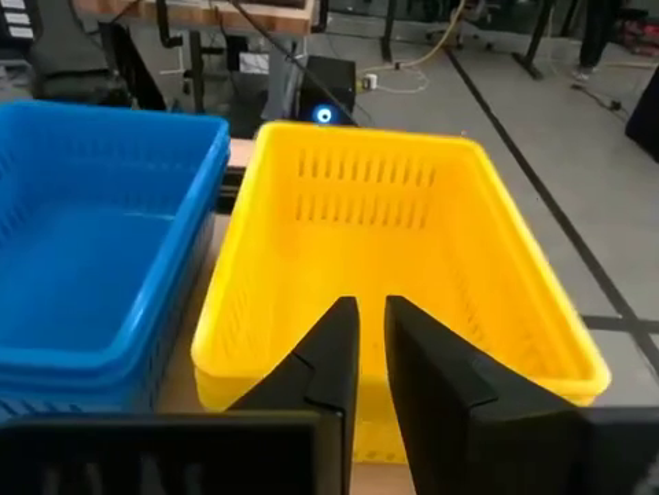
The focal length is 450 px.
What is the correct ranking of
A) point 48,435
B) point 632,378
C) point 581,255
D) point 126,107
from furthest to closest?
point 581,255
point 632,378
point 126,107
point 48,435

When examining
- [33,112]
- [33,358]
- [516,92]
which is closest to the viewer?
[33,358]

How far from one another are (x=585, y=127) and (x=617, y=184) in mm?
826

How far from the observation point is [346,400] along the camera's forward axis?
6.4 centimetres

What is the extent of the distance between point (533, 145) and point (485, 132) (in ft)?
1.004

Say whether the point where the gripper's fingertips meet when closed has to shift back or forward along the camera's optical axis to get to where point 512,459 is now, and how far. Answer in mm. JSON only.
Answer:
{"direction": "back", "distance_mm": 62}

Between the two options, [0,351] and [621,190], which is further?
[621,190]

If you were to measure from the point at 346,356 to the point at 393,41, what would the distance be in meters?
4.667

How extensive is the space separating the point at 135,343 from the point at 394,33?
4.776m

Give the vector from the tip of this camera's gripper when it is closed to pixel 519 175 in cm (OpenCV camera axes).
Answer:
(104.0, -41.8, 232.8)

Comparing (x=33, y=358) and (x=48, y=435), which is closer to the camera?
(x=48, y=435)

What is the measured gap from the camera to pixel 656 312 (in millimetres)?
1647

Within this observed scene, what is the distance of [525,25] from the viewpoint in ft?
14.030

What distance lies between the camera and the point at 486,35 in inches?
169.96

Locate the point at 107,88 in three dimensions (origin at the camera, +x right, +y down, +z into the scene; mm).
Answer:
(-232, -166, 468)

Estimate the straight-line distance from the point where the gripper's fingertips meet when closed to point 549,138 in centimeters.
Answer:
320.4

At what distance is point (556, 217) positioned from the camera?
2.120m

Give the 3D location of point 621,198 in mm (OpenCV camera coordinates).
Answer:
(1563, -261, 2333)

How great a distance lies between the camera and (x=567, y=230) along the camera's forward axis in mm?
2041

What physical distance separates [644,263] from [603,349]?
0.673 meters

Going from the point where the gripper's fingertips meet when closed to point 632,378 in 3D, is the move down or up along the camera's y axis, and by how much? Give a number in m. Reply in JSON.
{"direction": "down", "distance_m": 0.399}

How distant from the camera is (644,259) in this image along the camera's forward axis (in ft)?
6.294

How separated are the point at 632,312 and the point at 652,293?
19.3 centimetres

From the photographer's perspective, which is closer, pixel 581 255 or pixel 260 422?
pixel 260 422

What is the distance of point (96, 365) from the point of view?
11.8 centimetres

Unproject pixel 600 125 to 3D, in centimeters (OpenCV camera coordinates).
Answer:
(195.3, -87.5, 314.2)

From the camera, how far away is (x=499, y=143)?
274.4 centimetres
